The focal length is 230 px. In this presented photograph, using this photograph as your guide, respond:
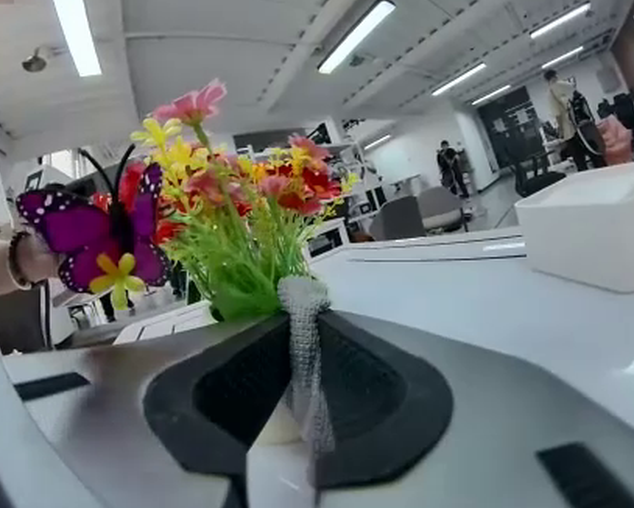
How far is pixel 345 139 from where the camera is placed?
4150 millimetres

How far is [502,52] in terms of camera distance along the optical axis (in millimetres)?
2908

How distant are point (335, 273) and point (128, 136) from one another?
3.68m

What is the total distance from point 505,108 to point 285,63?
4.86 meters

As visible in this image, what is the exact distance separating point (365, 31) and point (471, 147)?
365.9 centimetres

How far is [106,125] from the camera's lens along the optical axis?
2.18 m

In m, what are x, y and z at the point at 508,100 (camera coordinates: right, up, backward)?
(4.277, 3.043, -3.578)

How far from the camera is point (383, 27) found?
6.938 feet

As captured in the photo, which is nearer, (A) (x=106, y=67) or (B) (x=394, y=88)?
(A) (x=106, y=67)

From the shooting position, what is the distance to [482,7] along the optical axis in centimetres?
168.0

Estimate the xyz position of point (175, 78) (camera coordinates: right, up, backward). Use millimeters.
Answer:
(-1750, 2042, -2042)

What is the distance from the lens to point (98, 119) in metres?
2.08

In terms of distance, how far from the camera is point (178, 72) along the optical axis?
6.445 ft

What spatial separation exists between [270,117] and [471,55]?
13.721ft

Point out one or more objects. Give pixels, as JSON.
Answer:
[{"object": "cloth", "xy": [304, 345]}]

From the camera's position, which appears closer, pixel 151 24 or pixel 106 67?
pixel 151 24

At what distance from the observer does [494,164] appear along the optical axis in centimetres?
449.1

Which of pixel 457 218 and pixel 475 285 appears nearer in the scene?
pixel 475 285
